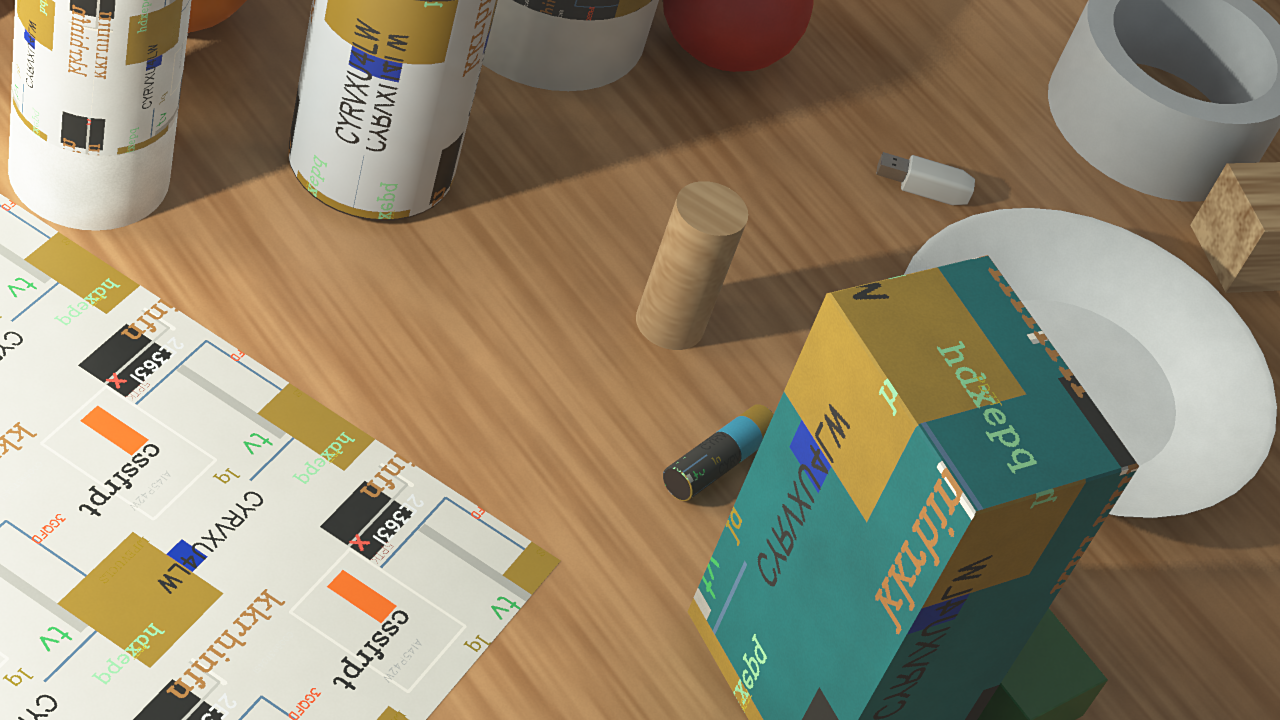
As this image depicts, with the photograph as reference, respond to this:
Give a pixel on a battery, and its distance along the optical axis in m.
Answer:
(717, 453), 0.858 m

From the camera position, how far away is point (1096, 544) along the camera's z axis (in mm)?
891

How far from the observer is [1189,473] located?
2.982 feet

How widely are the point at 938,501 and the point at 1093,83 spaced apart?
0.40m

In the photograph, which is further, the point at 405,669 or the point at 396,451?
the point at 396,451

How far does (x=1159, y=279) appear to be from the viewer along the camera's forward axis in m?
0.97

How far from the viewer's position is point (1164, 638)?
2.851 ft

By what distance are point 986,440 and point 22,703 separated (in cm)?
31.4

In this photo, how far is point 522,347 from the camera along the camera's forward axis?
0.89 m

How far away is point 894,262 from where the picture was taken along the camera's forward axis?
964 mm

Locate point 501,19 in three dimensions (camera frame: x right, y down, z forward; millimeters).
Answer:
(-57, -139, 962)

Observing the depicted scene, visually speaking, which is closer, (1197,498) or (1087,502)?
(1087,502)

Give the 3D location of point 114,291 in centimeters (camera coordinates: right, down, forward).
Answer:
(-19.2, -2.5, 85.9)

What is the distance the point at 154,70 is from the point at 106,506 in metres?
0.15

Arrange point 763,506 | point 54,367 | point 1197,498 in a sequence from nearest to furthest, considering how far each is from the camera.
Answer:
point 763,506 < point 54,367 < point 1197,498

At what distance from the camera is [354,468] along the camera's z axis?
32.78 inches

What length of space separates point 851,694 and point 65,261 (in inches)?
13.20

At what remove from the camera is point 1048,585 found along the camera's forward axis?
2.374 feet

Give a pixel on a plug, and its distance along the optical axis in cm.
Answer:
(928, 178), 98.5 cm
